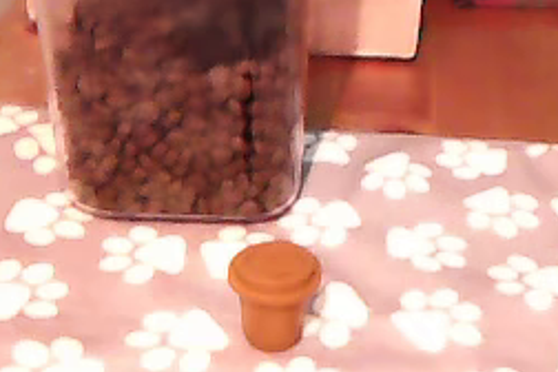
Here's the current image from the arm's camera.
<question>How long would the little copper-brown coffee pod at (273, 275) be if I held it up to a ruler?
A. 3.6 cm
B. 1.9 cm</question>
<answer>A</answer>
<question>narrower than 1 cm, the little copper-brown coffee pod at (273, 275)?
A. Yes
B. No</question>
<answer>B</answer>
<question>Depth of the little copper-brown coffee pod at (273, 275) from the viewer?
A. 57.7 cm
B. 32.4 cm</question>
<answer>B</answer>
